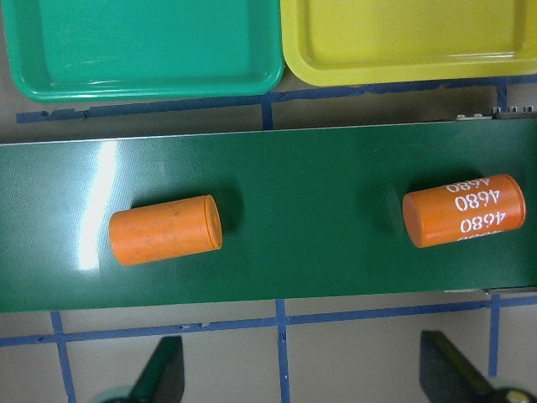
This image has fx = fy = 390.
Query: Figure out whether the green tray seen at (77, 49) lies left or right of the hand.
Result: For the green tray seen at (77, 49), it's left.
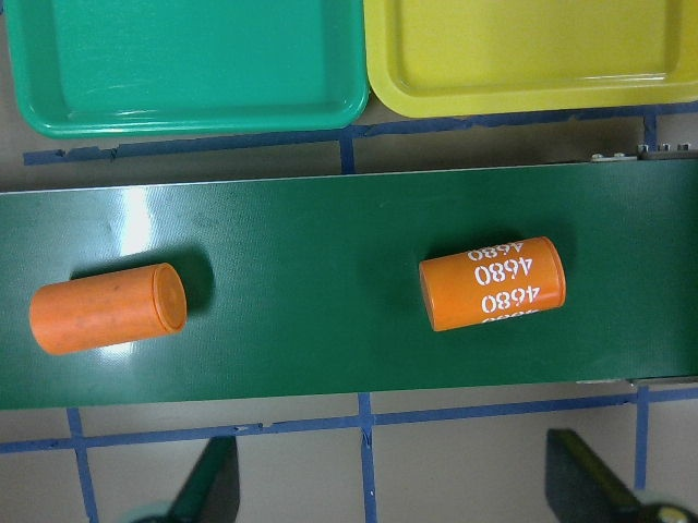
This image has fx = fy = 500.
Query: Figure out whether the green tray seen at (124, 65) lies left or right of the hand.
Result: For the green tray seen at (124, 65), it's left.
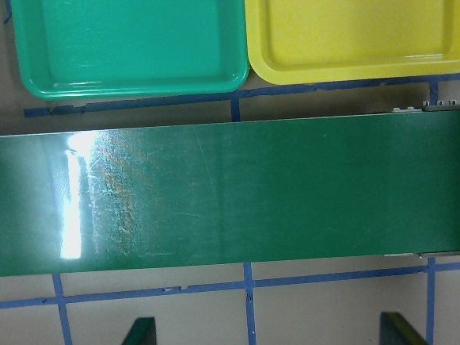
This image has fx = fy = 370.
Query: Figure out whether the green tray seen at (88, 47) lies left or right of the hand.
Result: For the green tray seen at (88, 47), it's left.
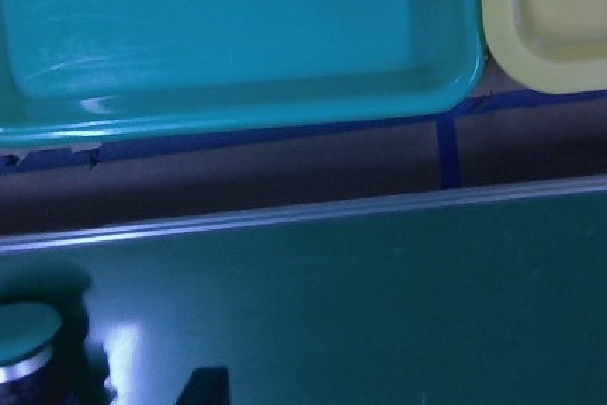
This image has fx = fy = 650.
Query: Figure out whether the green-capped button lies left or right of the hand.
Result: For the green-capped button, it's left.
